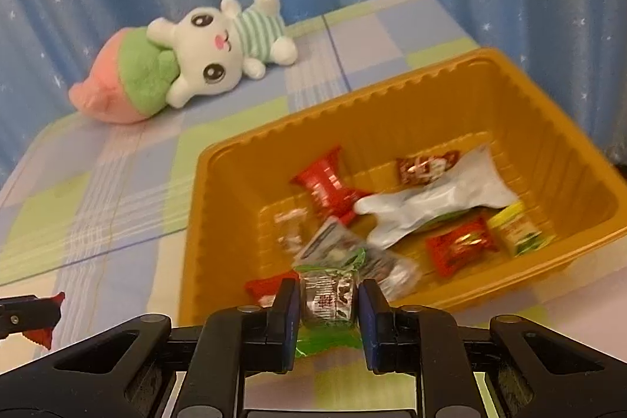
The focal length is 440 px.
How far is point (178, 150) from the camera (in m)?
0.520
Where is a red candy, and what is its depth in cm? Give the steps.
Position in the image: (334, 200)
Edges: (315, 161), (354, 217)
Span in pixels = √((354 - 315)² + (217 - 161)²) = 68 px
Physical span ≈ 5.5 cm
Distance from the camera = focal length · physical span / span in pixels = 440 · 5.5 / 68 = 35.6 cm
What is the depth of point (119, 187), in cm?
50.6
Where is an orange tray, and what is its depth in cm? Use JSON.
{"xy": [475, 99], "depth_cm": 36.1}
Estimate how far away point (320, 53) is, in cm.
59.0
